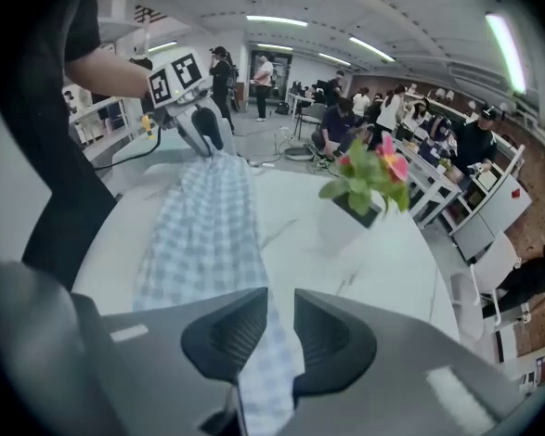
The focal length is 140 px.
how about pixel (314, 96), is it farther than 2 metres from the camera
yes
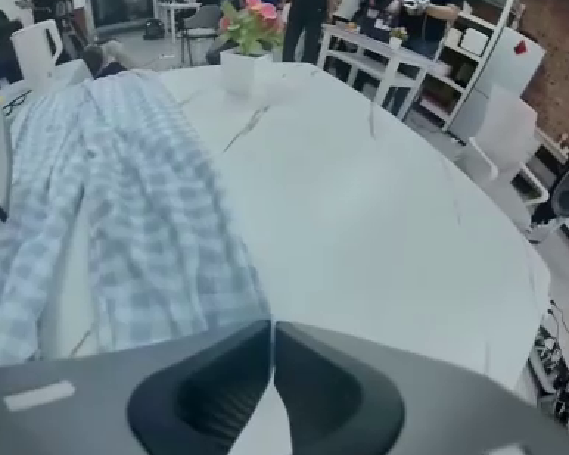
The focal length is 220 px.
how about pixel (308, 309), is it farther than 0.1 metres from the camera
yes
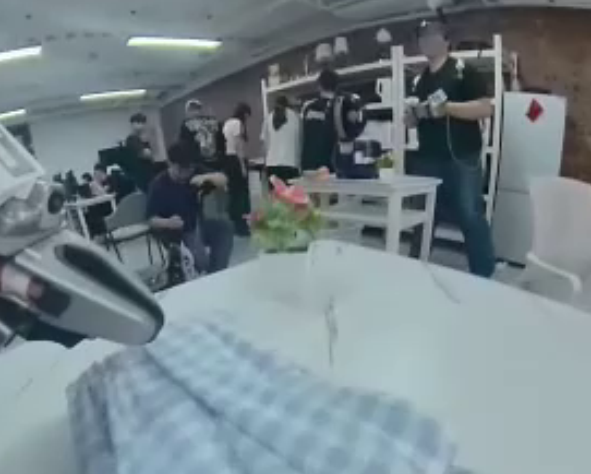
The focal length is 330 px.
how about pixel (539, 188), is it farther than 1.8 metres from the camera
no
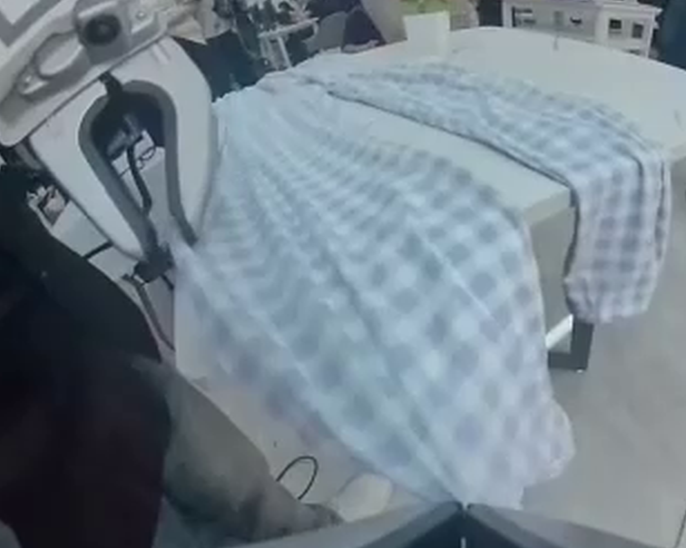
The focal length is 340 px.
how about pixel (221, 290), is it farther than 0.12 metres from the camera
yes
